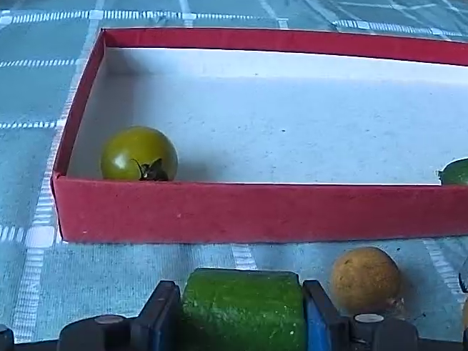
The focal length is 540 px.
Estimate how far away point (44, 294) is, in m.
0.196
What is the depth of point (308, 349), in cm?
12.7
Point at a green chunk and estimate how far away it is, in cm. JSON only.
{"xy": [242, 327], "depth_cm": 13.0}
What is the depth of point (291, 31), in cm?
37.5
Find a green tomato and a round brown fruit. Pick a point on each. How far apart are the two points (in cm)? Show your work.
Green tomato: at (138, 152), depth ≈ 22.9 cm
Round brown fruit: at (365, 278), depth ≈ 19.2 cm
Gap in the image plane ≈ 10.2 cm
Depth gap = 22.9 - 19.2 = 3.7 cm
Straight-line distance = sqrt(gap in the image plane^2 + depth gap^2) = sqrt(10.2^2 + 3.7^2) = 10.9 cm
